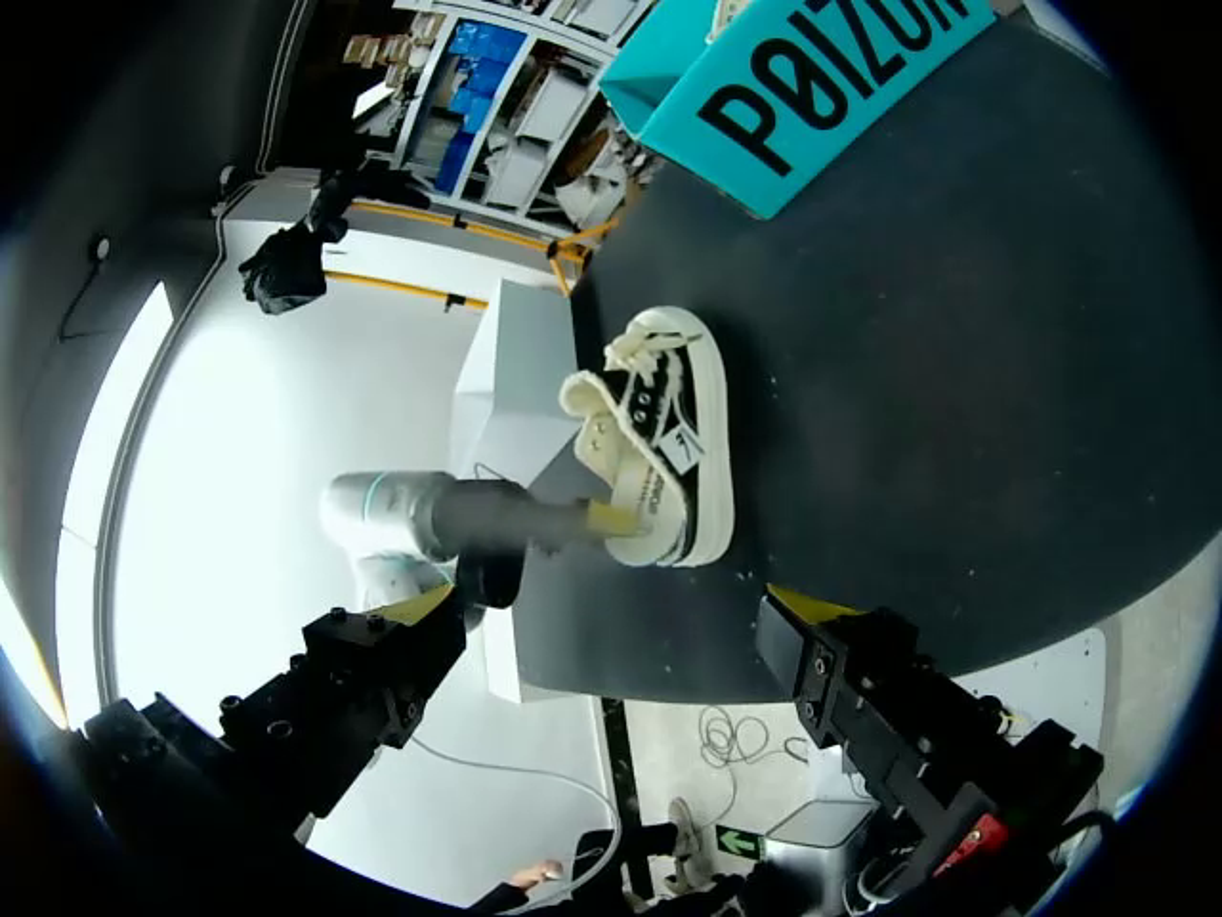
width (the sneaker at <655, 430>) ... 13.6 centimeters.
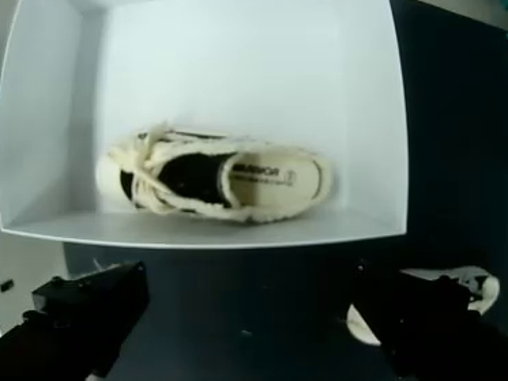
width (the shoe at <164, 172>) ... 7.6 centimeters.
